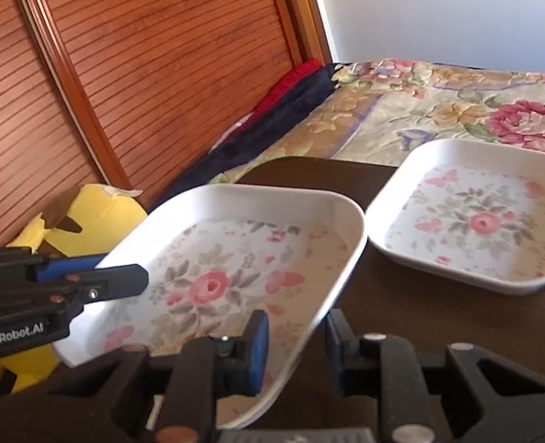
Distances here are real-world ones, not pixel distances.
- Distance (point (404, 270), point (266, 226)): 4.2 inches.
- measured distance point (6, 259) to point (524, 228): 13.2 inches.
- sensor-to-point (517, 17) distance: 54.5 inches.
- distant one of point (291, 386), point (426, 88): Point (426, 88).
